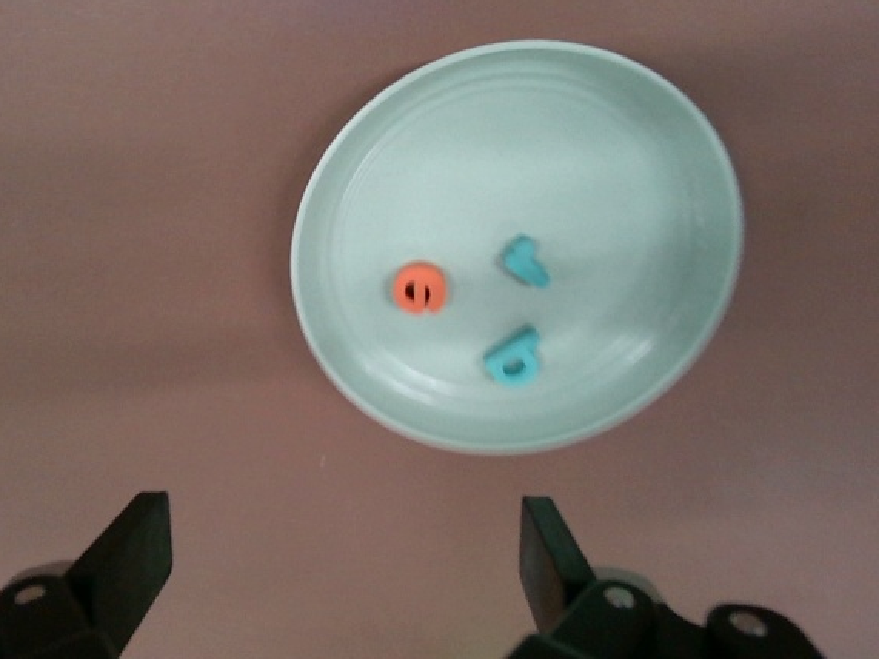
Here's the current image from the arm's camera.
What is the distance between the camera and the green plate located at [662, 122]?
About 9.6 in.
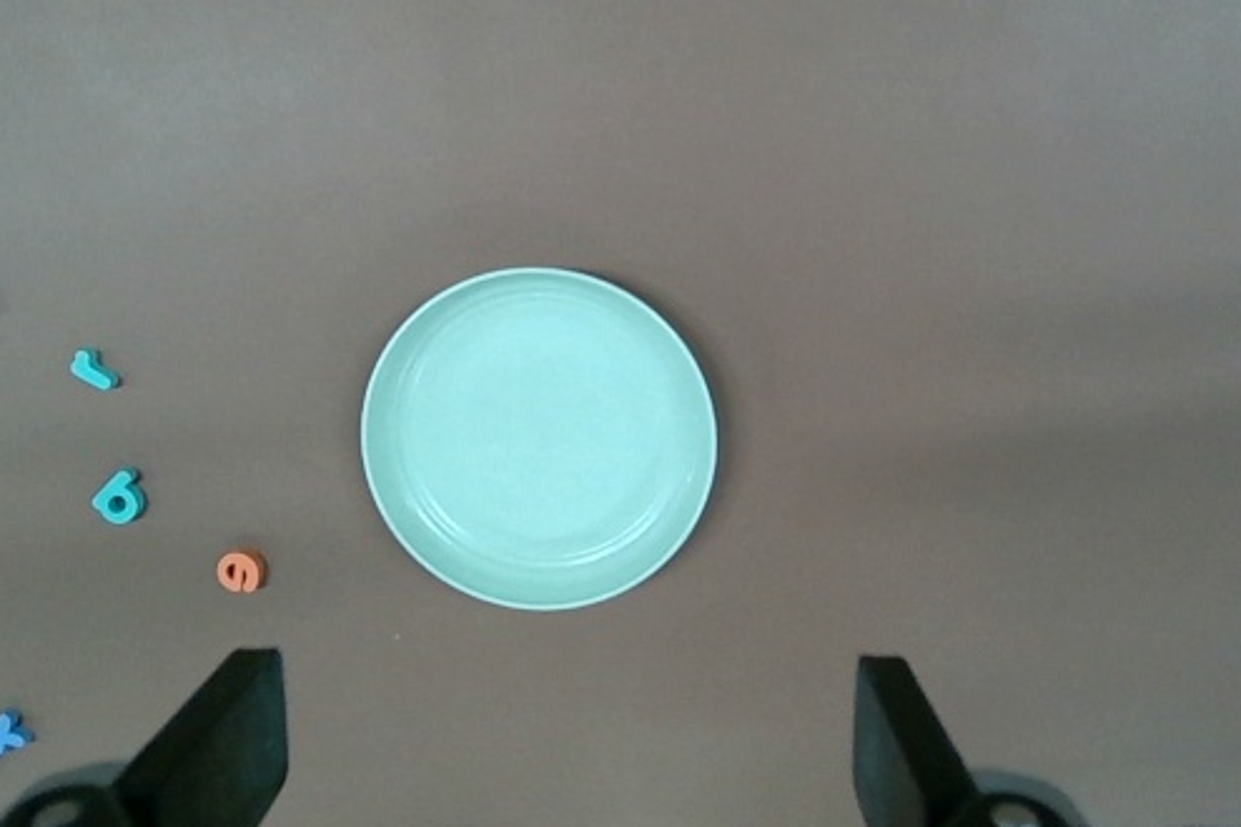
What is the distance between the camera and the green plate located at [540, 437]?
About 22.1 in.
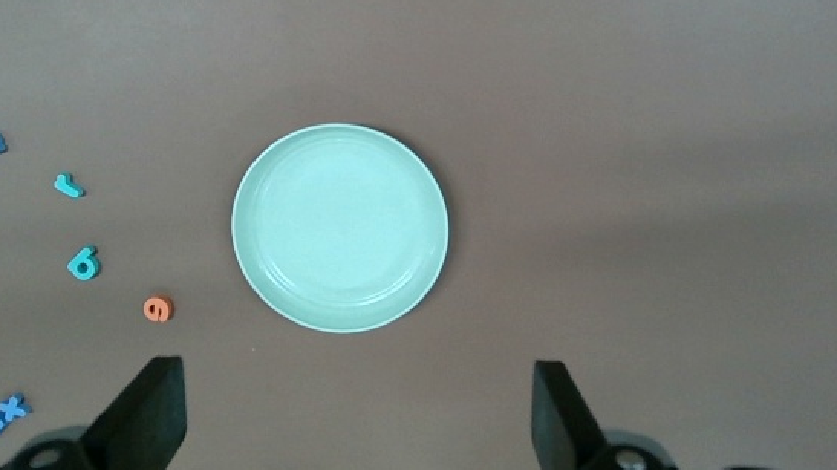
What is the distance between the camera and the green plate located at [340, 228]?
About 22.1 in.
